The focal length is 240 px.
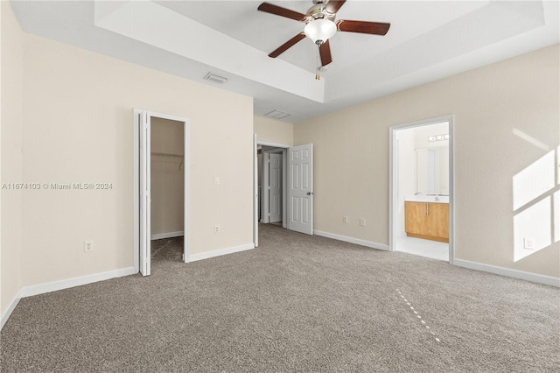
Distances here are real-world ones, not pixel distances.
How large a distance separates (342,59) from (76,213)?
4.00m

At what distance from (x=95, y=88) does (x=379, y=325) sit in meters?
3.76

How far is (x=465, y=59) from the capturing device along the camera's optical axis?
2.95 m

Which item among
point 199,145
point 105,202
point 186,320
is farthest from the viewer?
point 199,145

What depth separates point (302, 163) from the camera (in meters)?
5.60

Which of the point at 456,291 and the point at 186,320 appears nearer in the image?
the point at 186,320

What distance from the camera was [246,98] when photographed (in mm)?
4105

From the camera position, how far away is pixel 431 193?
17.5 feet

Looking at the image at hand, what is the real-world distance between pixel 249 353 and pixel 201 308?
759mm

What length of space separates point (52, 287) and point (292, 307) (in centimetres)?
249

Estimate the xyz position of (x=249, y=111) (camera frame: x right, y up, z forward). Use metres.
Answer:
(-0.52, 1.29, 4.18)

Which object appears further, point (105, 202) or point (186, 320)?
point (105, 202)

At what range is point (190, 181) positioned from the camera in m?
3.52

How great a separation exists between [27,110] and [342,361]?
3563mm

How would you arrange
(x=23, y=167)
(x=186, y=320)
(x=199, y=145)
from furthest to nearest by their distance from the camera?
(x=199, y=145), (x=23, y=167), (x=186, y=320)

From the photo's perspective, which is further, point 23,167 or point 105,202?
point 105,202

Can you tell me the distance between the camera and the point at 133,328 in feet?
6.04

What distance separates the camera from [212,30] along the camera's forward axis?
2973mm

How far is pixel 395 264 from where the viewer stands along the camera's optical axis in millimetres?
3371

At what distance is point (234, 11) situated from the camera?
265 centimetres

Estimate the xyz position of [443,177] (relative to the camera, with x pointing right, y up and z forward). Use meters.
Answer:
(3.48, 0.20, 5.16)

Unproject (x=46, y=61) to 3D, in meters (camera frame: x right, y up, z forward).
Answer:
(-2.43, 1.30, 2.53)

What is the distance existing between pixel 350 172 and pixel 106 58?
161 inches
